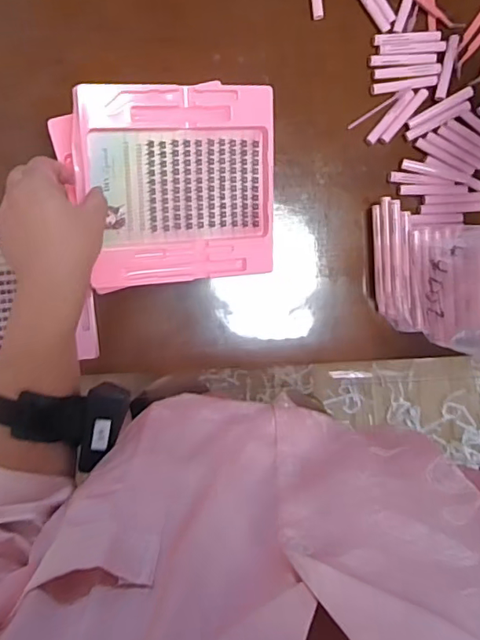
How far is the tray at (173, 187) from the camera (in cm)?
51.6
